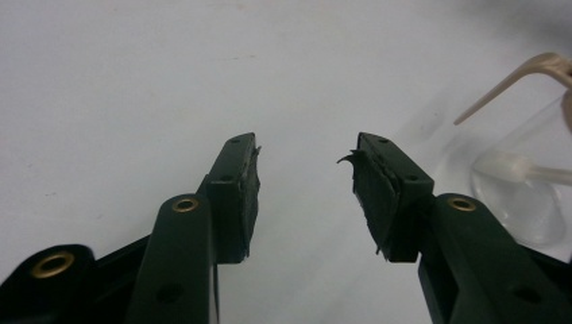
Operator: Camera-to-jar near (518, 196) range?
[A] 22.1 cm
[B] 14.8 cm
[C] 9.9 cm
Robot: A
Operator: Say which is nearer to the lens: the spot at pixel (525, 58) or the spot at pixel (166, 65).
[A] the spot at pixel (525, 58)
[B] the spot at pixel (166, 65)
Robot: B
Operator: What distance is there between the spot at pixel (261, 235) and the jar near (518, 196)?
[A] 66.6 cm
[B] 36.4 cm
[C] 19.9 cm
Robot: C
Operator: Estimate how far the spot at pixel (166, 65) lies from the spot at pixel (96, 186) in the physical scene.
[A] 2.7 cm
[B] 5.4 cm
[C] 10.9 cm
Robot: C
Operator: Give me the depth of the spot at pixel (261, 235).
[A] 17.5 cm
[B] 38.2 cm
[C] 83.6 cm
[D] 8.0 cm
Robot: A
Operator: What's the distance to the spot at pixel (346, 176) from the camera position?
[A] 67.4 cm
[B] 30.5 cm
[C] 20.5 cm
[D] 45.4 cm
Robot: C
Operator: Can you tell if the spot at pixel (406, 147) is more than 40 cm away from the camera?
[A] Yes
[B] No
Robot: B
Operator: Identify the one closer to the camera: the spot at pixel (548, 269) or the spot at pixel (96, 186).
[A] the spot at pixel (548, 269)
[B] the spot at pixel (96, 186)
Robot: A
